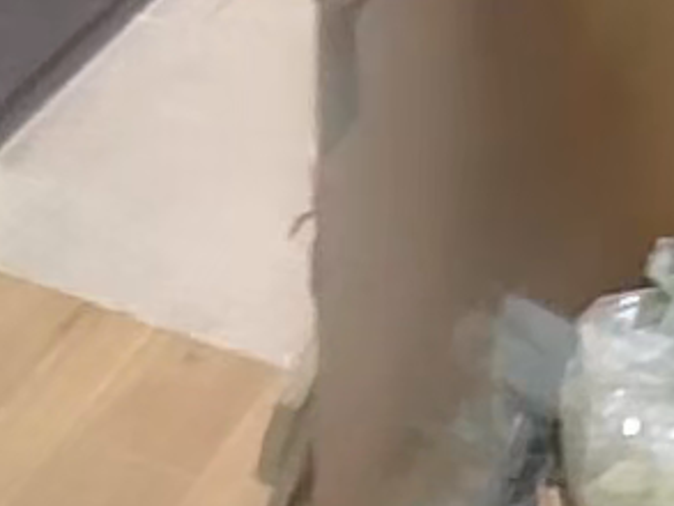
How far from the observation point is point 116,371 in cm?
201.2

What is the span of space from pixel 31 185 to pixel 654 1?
4.022 feet

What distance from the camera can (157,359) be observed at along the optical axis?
2010mm

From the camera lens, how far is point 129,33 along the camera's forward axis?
2.529 m

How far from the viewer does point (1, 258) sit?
215.5cm

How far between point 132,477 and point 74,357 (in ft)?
0.765

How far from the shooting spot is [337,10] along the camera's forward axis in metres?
0.977

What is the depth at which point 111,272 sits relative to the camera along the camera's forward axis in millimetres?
2158

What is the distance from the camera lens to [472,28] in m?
1.257

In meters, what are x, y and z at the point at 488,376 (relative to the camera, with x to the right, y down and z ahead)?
(0.143, 0.116, 1.407)

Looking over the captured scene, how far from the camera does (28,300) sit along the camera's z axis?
2107 millimetres

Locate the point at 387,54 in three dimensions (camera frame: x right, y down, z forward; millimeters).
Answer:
(43, -166, 1262)

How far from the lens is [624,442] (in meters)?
1.100

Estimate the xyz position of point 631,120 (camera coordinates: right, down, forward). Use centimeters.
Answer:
(25.5, -11.5, 129.7)
